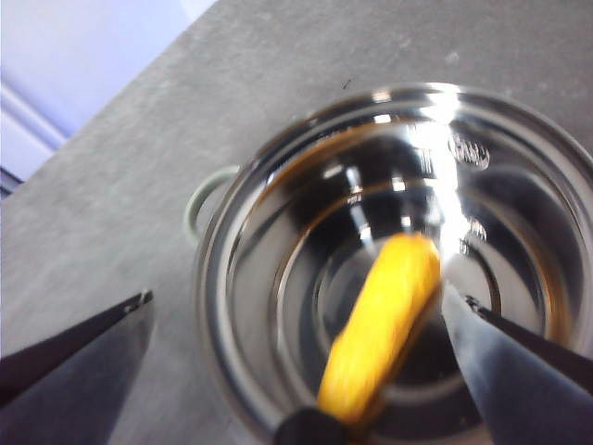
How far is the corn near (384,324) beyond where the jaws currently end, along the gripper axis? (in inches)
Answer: Roughly 4.1 in
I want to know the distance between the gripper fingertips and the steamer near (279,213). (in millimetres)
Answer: Roughly 175 mm
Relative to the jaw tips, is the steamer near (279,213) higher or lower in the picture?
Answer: Higher
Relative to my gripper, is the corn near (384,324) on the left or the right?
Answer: Right
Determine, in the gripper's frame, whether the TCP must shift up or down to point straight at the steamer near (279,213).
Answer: Down
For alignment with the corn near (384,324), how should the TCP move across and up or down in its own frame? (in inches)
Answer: Right by 2.0 in, down by 3.2 in
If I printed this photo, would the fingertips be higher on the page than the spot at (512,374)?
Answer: Yes
